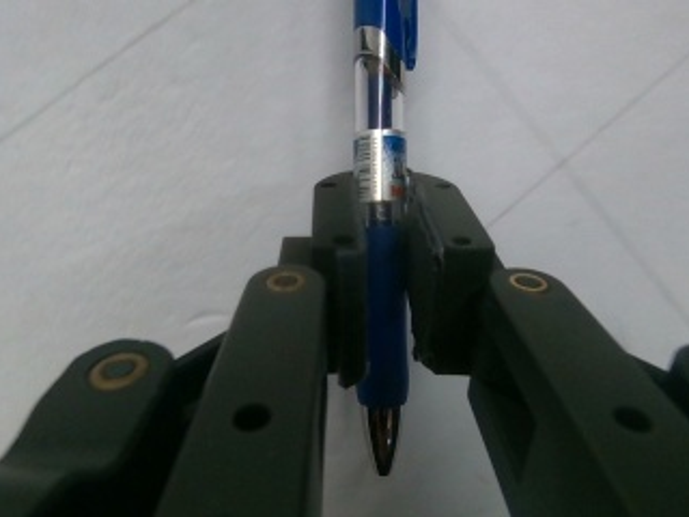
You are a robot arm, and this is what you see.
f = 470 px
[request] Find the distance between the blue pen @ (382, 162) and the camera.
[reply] 89 mm
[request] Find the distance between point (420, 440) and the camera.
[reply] 112 mm
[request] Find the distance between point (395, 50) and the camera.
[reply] 92 mm
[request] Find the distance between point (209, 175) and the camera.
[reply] 112 mm
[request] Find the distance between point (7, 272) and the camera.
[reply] 107 mm
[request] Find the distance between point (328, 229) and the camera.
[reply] 79 mm
